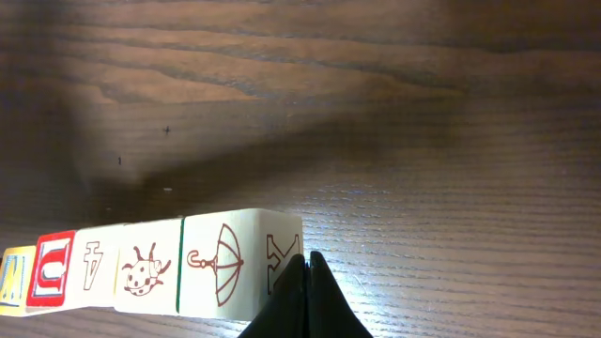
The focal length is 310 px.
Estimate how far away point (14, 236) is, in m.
0.20
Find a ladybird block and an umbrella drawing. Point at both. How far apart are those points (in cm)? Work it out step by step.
Ladybird block: at (148, 252), depth ≈ 9.5 cm
Umbrella drawing: at (226, 263), depth ≈ 8.3 cm
Gap across the image ≈ 2.7 cm
Depth gap = 9.5 − 8.3 = 1.2 cm
Straight-line distance = √(gap across the image² + depth gap²) = √(2.7² + 1.2²) = 3.0 cm
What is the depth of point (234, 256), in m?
0.08
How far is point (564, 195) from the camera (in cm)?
14.0
